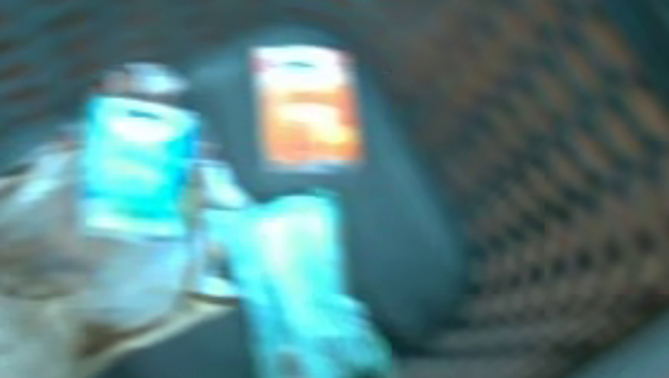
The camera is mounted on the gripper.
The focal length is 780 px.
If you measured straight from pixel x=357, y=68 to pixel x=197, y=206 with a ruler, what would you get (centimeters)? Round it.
Approximately 14 centimeters.

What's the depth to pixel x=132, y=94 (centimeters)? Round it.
Approximately 47 centimeters.

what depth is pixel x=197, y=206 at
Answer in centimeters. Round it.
Approximately 45 centimeters.

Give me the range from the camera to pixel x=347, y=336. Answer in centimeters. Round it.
Approximately 45 centimeters.

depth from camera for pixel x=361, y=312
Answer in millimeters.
Approximately 457 millimeters.

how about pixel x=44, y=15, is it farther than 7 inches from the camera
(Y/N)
Y.

